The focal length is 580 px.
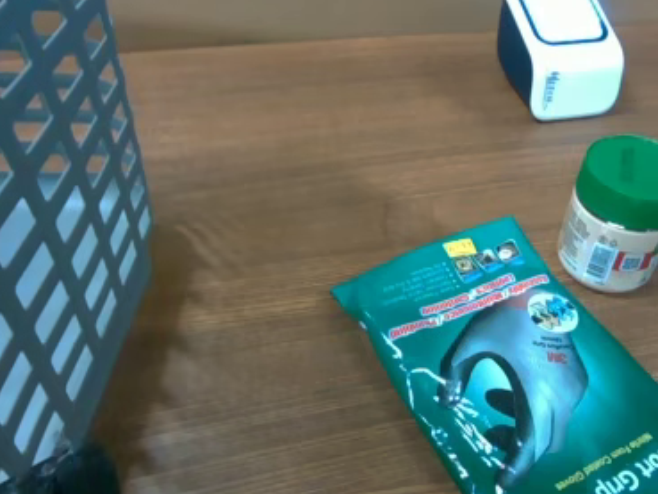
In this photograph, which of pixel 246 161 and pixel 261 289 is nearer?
pixel 261 289

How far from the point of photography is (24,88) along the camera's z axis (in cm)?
22.5

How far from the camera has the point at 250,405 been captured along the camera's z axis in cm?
32.5

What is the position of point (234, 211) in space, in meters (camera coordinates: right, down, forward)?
(-0.067, -0.026, 0.445)

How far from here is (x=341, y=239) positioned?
41.5 centimetres

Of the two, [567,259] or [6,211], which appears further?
[567,259]

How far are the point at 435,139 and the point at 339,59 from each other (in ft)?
0.55

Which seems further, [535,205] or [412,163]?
[412,163]

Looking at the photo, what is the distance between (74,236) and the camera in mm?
268

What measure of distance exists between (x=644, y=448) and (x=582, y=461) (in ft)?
0.11

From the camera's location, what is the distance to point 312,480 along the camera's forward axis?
291 mm

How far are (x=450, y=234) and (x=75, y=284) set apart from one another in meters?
0.24

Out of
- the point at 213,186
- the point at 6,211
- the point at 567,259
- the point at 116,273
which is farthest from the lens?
the point at 213,186

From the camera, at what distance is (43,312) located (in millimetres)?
261

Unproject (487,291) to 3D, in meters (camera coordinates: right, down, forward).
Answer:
(0.099, 0.028, 0.349)

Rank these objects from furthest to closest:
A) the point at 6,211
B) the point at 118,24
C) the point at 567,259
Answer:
the point at 118,24
the point at 567,259
the point at 6,211

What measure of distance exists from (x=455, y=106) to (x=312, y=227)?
0.21 meters

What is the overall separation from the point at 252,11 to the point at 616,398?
521 millimetres

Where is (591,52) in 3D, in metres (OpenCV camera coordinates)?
(0.226, -0.169, 0.476)

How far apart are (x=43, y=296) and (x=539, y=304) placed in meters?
0.26

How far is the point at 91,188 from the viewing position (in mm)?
285

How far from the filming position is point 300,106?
21.51 inches

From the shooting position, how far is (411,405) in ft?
0.99
